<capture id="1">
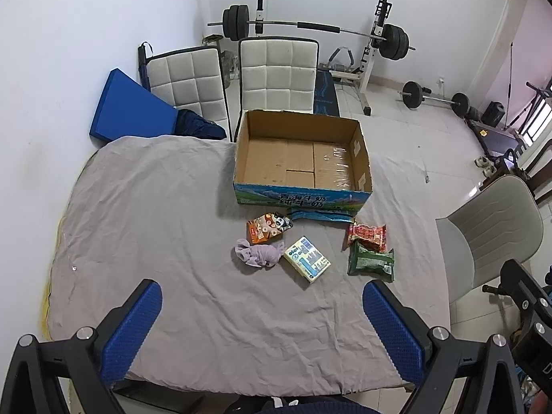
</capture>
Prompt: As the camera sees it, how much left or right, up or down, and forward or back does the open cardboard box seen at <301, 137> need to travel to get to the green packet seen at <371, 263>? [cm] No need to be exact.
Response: 14 cm right; 36 cm down; 20 cm back

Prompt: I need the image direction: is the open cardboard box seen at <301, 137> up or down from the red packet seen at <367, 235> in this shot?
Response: up

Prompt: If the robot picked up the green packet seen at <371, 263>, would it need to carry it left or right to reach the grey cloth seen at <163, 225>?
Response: left

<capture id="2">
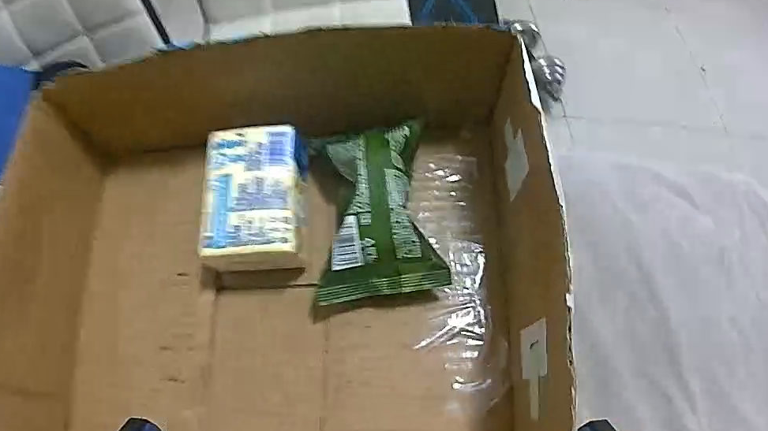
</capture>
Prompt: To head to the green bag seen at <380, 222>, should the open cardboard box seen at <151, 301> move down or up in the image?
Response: up

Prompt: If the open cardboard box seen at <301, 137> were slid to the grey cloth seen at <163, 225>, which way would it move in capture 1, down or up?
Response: down

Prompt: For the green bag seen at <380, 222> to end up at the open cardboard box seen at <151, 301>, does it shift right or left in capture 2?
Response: left

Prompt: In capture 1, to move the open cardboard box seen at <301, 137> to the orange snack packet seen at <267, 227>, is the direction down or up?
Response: down

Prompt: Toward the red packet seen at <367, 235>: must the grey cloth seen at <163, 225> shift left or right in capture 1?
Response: right

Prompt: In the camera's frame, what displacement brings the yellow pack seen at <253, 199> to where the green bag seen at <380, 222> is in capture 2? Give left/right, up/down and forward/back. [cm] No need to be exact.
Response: 8 cm right; 2 cm down; 1 cm back

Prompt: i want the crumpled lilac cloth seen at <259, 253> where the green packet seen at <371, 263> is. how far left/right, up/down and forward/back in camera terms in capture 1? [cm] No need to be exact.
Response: 27 cm right; 3 cm down; 1 cm back

